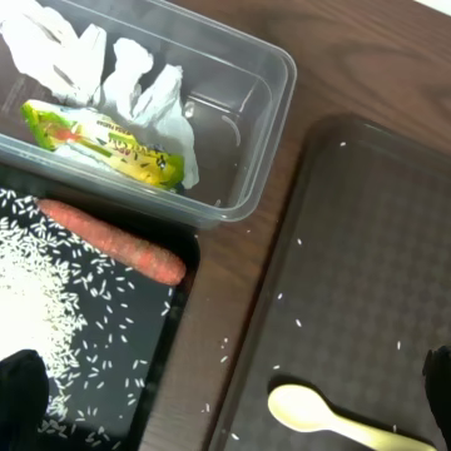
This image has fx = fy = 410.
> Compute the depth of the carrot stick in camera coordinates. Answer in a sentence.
The carrot stick sits 31.6 centimetres from the camera.
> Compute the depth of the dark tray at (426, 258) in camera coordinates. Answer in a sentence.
The dark tray at (426, 258) sits 38.2 centimetres from the camera.
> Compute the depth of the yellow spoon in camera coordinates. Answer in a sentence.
The yellow spoon sits 32.7 centimetres from the camera.
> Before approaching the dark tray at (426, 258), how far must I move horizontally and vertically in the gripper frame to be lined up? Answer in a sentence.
The alignment correction needed for the dark tray at (426, 258) in the gripper's own frame is 18.2 centimetres to the right and 12.3 centimetres down.
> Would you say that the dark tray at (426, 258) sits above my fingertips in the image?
Yes.
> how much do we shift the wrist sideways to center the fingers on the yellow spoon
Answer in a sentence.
The lateral shift required before the jaws line up with the yellow spoon is 5.5 centimetres to the right.
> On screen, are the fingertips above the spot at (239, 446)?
Yes.
